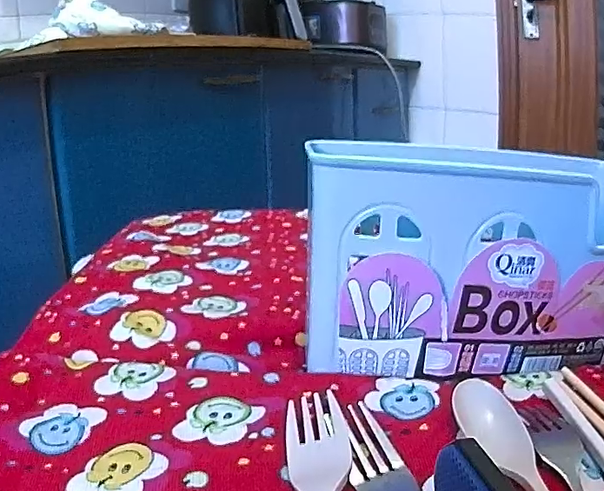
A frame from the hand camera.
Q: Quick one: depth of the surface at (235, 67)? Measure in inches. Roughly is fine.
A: 36 in
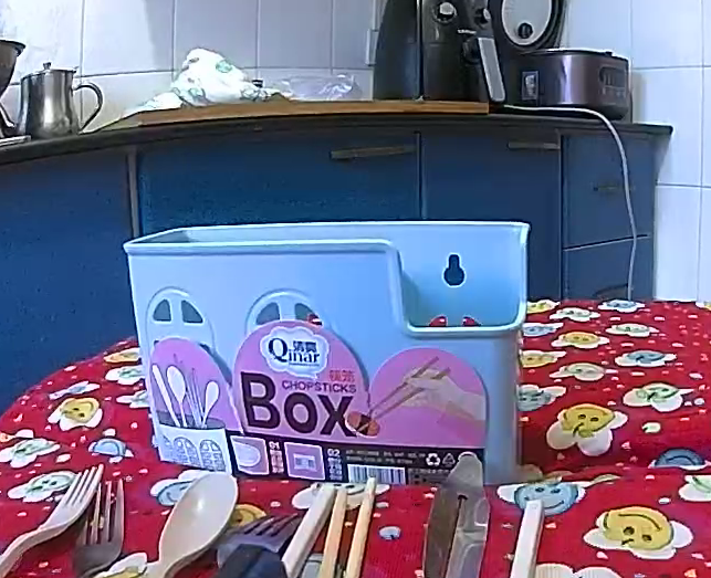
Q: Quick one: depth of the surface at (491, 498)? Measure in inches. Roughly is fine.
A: 10 in
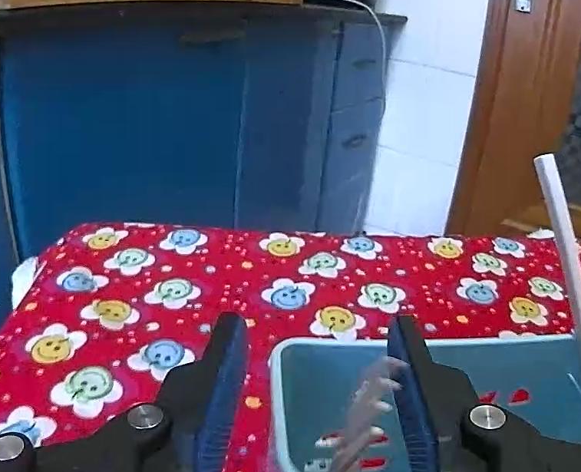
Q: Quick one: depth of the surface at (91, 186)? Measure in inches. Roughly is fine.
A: 24 in
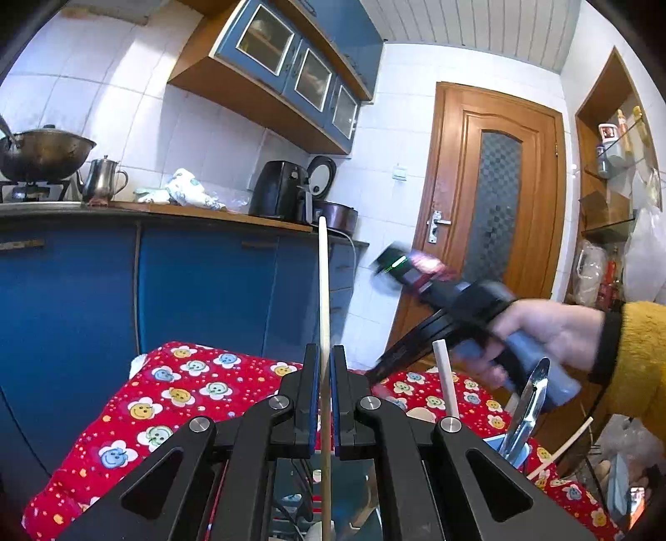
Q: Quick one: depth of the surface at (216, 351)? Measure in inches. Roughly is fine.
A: 15 in
